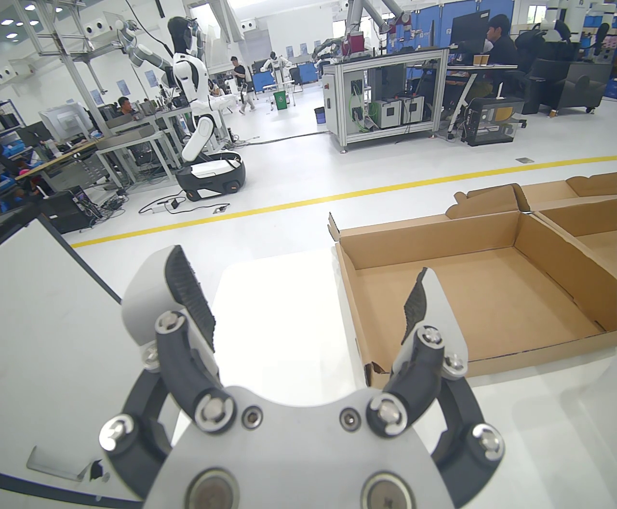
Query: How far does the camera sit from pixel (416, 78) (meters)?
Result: Close to 3.057 meters.
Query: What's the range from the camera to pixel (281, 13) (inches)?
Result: It's 199.2 inches away.
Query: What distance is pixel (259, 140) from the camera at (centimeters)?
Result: Close to 396.3 centimeters.
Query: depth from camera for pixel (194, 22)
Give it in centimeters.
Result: Pixel (194, 22) sits about 192.8 centimeters away.
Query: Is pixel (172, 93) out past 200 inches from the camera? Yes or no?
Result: No.
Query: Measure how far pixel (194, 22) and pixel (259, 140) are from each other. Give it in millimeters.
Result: It's about 2052 millimeters.
